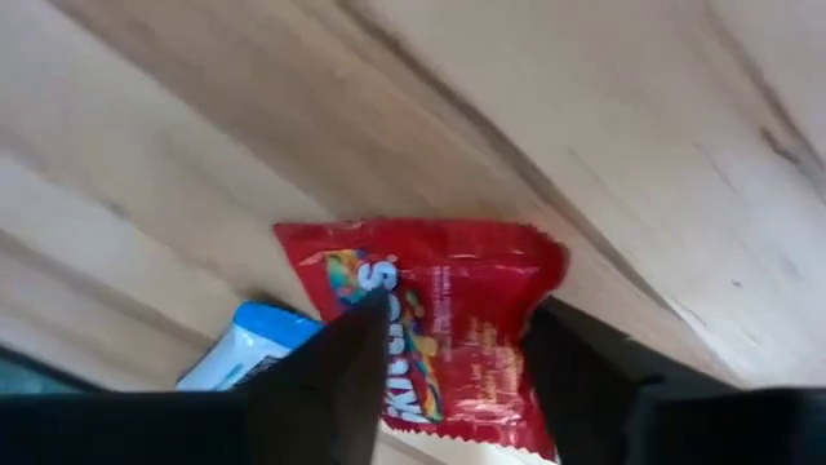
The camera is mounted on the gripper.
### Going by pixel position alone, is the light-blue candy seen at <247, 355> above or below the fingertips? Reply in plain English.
The light-blue candy seen at <247, 355> appears below the fingertips in the image.

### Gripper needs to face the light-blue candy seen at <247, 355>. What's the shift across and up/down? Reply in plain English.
65 millimetres to the left and 26 millimetres down should do it.

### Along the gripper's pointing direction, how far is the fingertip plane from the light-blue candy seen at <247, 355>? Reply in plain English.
Approx. 13 millimetres.

